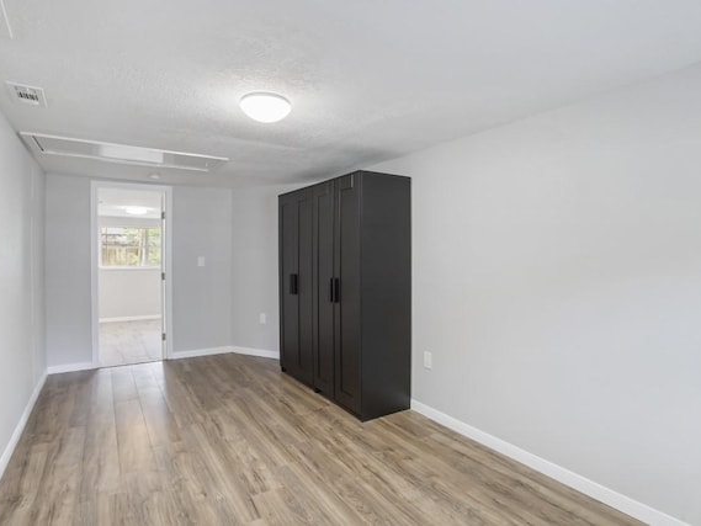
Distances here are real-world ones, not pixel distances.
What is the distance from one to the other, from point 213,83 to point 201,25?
0.54m

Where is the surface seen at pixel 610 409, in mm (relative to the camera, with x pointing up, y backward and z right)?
(-796, -2116, 1413)

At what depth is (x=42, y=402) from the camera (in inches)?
145

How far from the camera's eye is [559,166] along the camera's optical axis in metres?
2.37

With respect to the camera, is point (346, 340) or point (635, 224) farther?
point (346, 340)

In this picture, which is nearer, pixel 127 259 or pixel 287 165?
pixel 287 165

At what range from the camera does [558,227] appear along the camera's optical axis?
7.79 feet

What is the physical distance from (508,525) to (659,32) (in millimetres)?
2318

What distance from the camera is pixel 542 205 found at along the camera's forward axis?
2.46 m

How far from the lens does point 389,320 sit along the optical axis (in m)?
3.39

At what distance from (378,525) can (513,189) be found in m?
2.15

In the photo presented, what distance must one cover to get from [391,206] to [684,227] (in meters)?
2.00

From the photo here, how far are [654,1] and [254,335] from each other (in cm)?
495

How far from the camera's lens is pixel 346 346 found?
11.2 feet

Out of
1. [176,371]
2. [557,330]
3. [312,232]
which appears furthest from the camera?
[176,371]

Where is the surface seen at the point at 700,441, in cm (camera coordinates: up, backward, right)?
(-83, -179, 162)

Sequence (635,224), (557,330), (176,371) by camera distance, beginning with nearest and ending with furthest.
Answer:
(635,224) → (557,330) → (176,371)

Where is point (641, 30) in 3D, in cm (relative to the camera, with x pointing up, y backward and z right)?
(93, -155, 116)

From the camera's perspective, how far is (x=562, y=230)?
235 cm

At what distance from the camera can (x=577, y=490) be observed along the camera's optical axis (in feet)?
7.33

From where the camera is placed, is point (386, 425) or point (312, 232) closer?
point (386, 425)

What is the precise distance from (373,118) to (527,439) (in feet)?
7.56

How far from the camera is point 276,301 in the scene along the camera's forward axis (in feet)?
16.9
